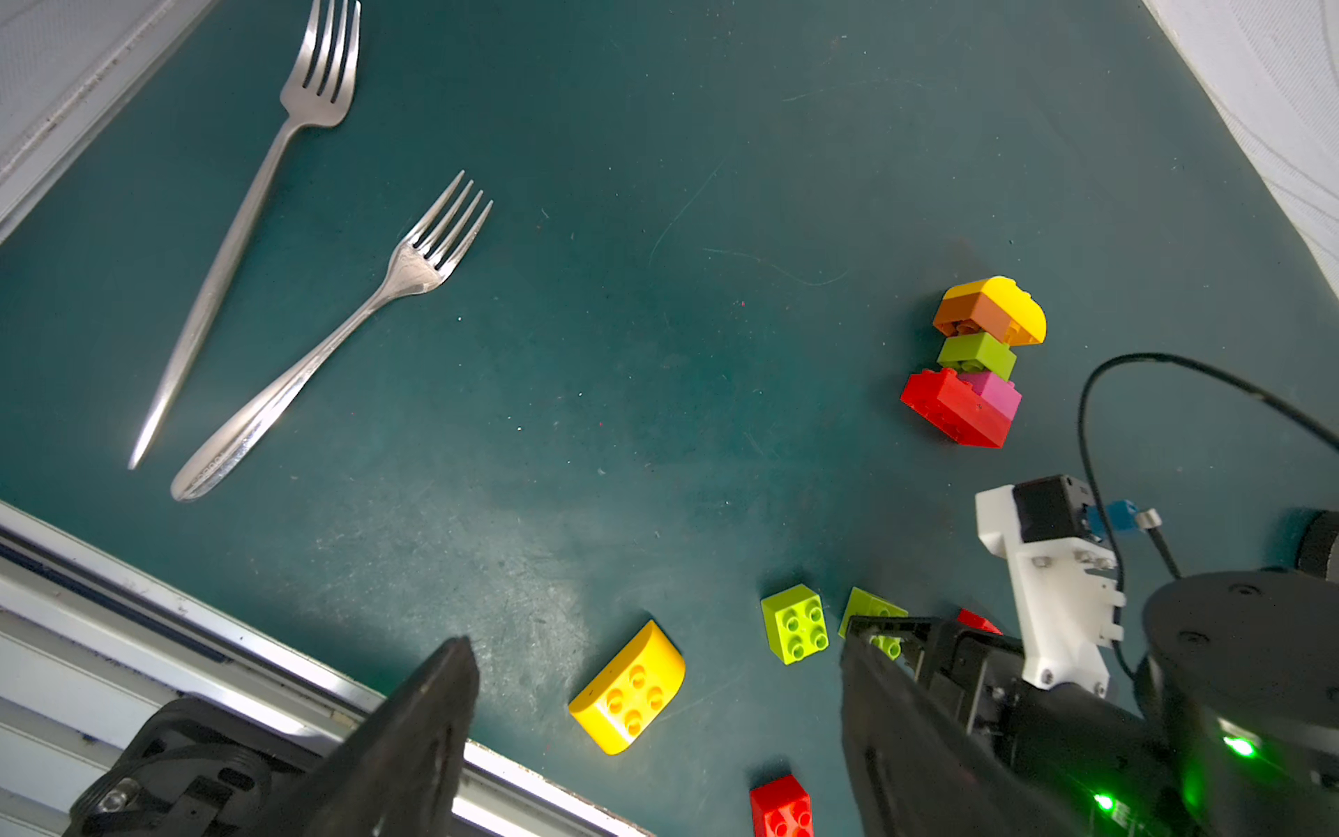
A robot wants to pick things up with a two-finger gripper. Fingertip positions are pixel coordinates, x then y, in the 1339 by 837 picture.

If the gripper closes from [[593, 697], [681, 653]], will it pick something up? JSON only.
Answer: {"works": false, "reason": "finger_hits_object"}

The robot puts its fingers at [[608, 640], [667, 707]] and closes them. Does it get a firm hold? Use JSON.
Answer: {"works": true}

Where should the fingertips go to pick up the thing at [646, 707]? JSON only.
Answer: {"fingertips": [[555, 677], [679, 711]]}

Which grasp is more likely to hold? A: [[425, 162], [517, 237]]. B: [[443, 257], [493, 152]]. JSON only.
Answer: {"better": "A", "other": "slips"}

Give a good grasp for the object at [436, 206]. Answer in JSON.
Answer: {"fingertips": [[419, 168], [506, 250]]}

